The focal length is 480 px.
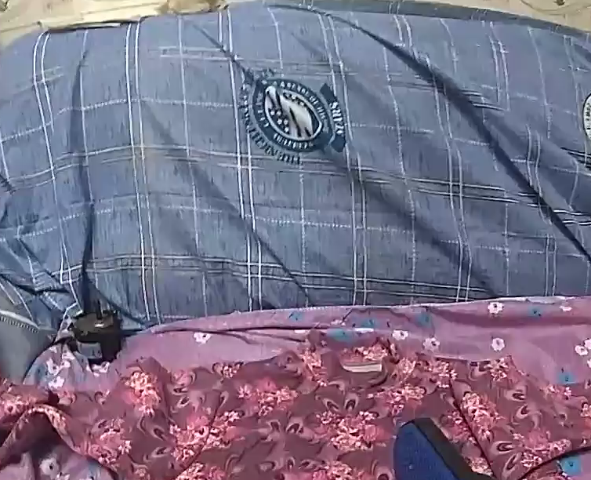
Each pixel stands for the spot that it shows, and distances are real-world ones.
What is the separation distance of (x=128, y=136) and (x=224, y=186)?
0.494 ft

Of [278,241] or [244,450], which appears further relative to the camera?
[278,241]

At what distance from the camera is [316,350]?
1.852 feet

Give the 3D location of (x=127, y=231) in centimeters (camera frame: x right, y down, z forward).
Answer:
(-22.5, -1.3, 62.2)

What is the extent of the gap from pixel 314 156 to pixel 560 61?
1.524ft

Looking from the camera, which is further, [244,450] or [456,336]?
[456,336]

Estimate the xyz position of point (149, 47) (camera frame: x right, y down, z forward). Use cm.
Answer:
(-19.7, -28.1, 63.3)

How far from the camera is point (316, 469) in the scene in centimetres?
39.8

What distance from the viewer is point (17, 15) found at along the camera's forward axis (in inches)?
30.71

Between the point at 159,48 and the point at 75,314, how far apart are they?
15.56 inches

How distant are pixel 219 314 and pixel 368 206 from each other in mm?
246

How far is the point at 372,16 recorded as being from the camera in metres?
0.680

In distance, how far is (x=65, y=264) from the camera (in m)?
0.598

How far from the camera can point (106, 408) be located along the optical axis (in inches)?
17.02

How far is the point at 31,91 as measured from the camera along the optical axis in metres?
0.610

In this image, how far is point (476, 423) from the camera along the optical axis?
0.433m

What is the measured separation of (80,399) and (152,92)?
41.5cm

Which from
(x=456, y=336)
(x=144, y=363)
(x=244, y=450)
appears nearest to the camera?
(x=244, y=450)

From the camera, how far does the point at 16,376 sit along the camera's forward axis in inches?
18.94

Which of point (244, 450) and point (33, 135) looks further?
point (33, 135)

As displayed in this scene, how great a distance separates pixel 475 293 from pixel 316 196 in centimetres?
26.3

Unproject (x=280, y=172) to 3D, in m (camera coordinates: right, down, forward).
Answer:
(-0.018, -0.089, 0.642)

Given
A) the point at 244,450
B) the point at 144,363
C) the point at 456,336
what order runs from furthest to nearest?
the point at 456,336, the point at 144,363, the point at 244,450
